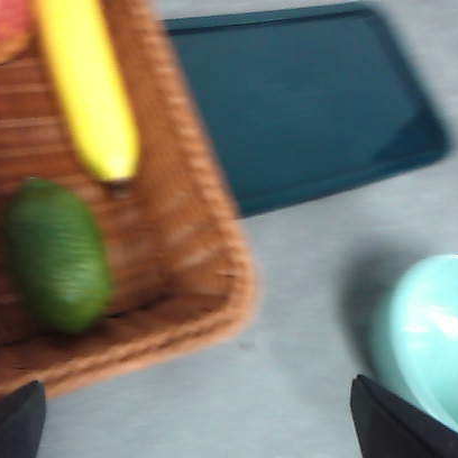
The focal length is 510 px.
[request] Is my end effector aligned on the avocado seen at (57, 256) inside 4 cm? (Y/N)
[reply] N
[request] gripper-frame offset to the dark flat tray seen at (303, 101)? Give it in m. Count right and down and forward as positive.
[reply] [0.081, -0.054, 0.321]
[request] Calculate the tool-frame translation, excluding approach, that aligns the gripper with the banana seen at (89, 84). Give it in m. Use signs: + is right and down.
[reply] [-0.067, -0.068]
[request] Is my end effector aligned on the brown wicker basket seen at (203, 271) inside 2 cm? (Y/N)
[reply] N
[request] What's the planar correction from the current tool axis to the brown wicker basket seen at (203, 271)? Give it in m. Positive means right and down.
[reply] [0.001, 0.036]
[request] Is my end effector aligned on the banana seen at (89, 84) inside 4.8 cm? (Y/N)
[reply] N
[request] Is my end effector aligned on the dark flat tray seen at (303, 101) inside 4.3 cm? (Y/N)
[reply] N
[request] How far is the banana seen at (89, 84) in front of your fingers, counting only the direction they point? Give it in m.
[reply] 0.218
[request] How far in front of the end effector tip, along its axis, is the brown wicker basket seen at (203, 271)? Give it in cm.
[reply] 17.8
